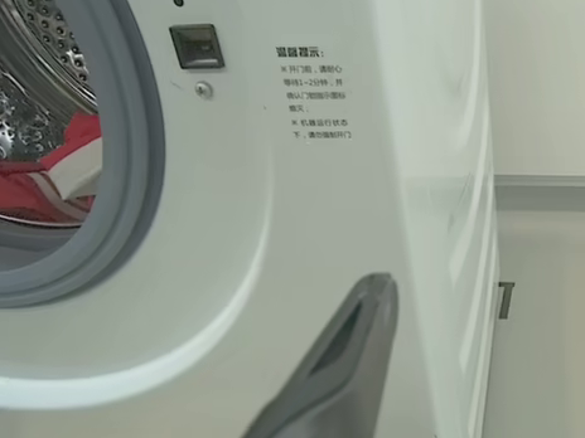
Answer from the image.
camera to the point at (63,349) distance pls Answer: The camera is 463mm from the point at (63,349).
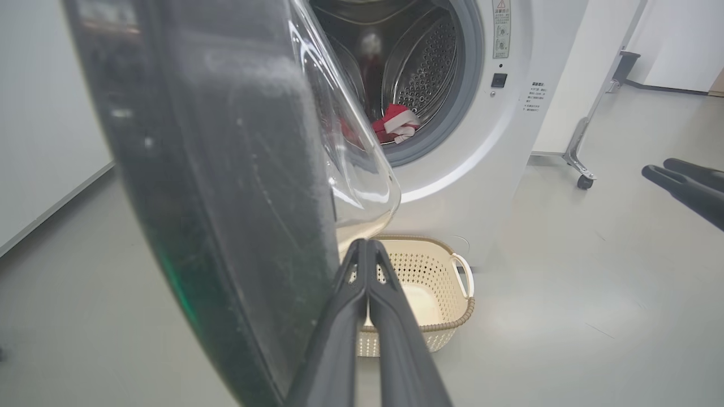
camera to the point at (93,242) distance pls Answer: The camera is 735mm from the point at (93,242).
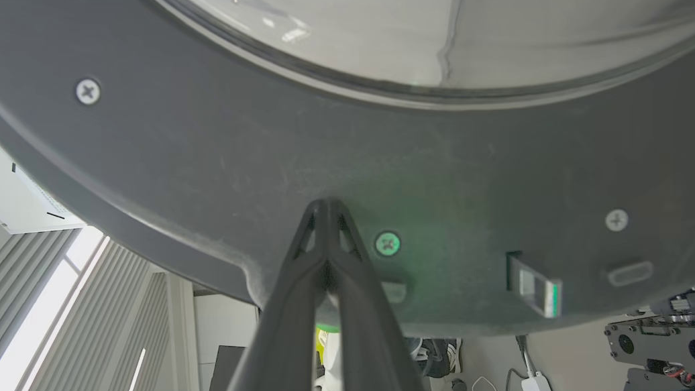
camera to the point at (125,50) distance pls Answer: The camera is 99mm from the point at (125,50).
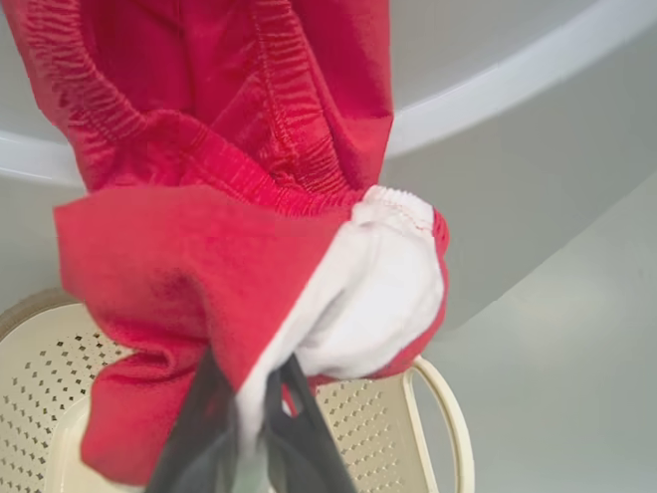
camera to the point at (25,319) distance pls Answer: The camera is 249mm from the point at (25,319).
